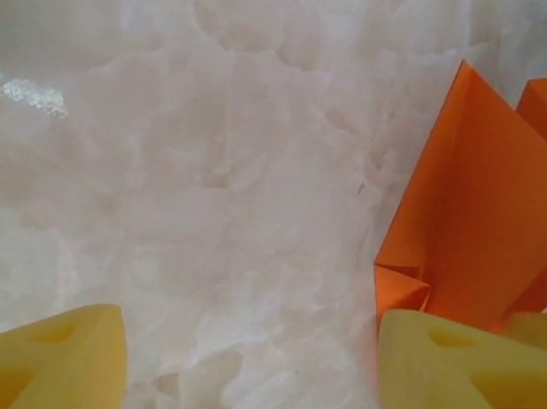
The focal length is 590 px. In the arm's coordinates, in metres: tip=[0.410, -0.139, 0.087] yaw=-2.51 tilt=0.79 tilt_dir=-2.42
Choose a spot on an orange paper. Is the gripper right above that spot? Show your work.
Orange paper: at (502, 191)
Going straight down, the gripper lands at: (43, 185)
Error right in the picture ~ 0.187 m
Error up in the picture ~ -0.059 m
Picture right, in the arm's axes = (cos(yaw), sin(yaw)) = (cos(-2.51), sin(-2.51)) = (-0.807, -0.590)
Picture up, in the arm's axes = (-sin(yaw), cos(yaw)) = (0.590, -0.807)
Move = error right * picture right + error up * picture up = 0.187 * (-0.807, -0.590) + (-0.059) * (0.590, -0.807) = (-0.186, -0.063) m
Goal = tip + move = (0.410, -0.139) + (-0.186, -0.063) = (0.224, -0.202) m
Length of the move = sqrt((-0.186)**2 + (-0.063)**2) = 0.196 m
Lined up (within 0.02 m)? 0.196 >= 0.02, so no
